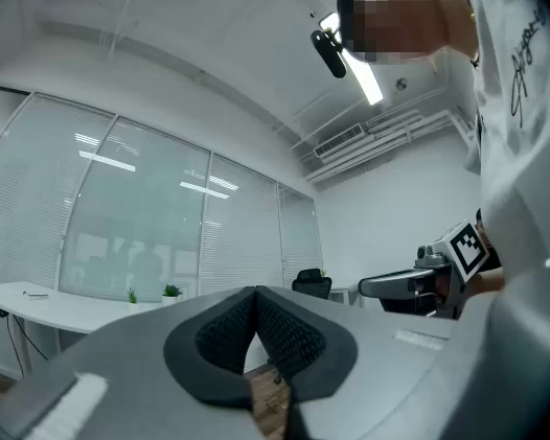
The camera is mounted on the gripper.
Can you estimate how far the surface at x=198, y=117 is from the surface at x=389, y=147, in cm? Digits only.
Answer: 286.1
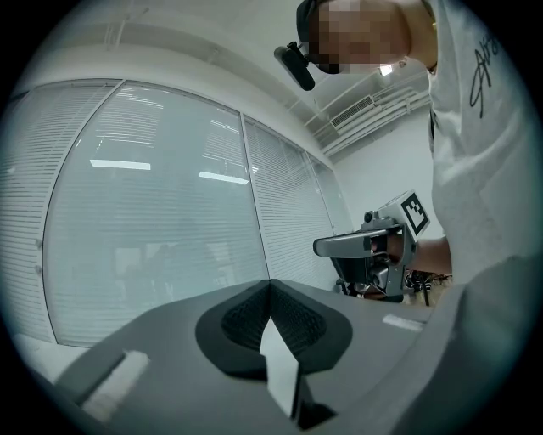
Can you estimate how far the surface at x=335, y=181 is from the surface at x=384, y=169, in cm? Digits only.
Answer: 101.0
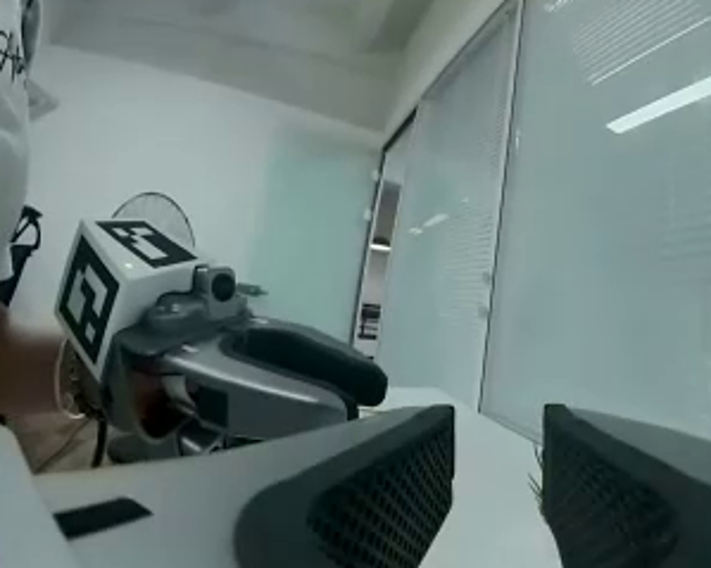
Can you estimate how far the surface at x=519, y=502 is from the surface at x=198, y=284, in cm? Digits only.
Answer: 50.3
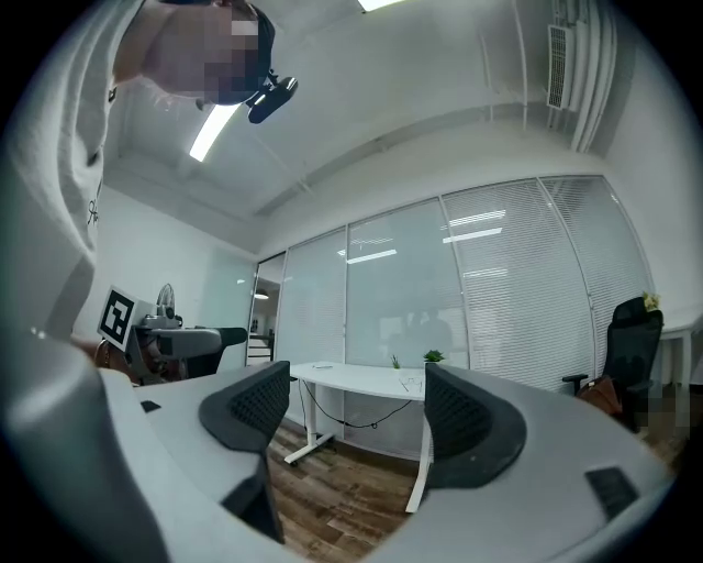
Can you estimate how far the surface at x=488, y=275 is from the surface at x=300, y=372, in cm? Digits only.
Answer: 157.8
